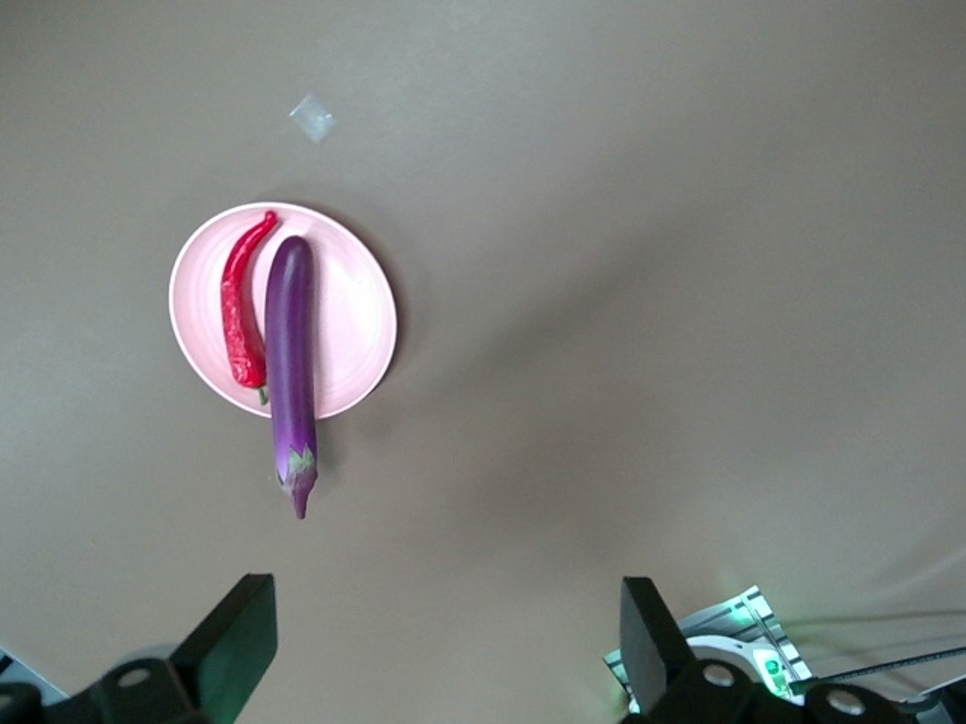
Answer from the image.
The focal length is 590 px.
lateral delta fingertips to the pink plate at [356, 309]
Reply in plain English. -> Approximately 4.3in to the left.
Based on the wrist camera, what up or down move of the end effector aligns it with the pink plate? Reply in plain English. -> 3.3in up relative to the gripper axis.
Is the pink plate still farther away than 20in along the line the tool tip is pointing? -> No
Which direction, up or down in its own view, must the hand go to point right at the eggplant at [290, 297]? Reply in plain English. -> Looks like up.
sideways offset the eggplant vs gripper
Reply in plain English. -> Close to 6.0in to the left.
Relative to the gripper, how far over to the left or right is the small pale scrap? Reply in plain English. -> I'd say 5.3in to the left.
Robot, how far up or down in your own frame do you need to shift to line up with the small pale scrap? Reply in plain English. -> 9.5in up in the wrist view.
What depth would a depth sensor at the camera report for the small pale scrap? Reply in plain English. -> Its depth is about 18.6in.
